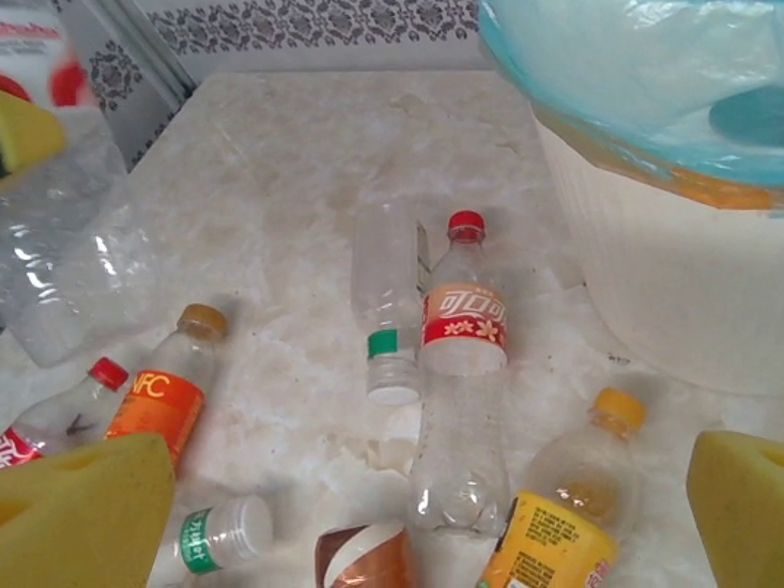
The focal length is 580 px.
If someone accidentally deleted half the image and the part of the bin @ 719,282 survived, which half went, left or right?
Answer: left
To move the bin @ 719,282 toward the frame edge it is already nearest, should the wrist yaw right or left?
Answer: left
